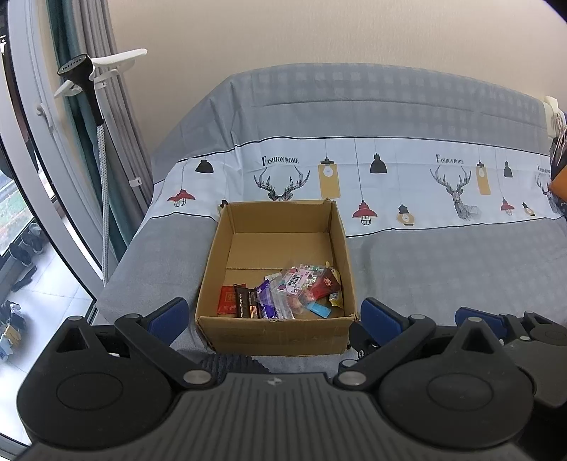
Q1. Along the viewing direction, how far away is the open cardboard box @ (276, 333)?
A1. Roughly 45.0 centimeters.

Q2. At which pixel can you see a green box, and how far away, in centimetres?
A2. No green box visible.

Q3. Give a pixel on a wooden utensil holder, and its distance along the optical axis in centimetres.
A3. Not found.

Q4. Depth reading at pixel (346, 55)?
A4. Roughly 76.4 centimeters.

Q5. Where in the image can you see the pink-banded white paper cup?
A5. Can't see any pink-banded white paper cup.

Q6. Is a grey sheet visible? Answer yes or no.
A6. Yes.

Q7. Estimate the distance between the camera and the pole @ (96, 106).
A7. Roughly 62.3 centimeters.

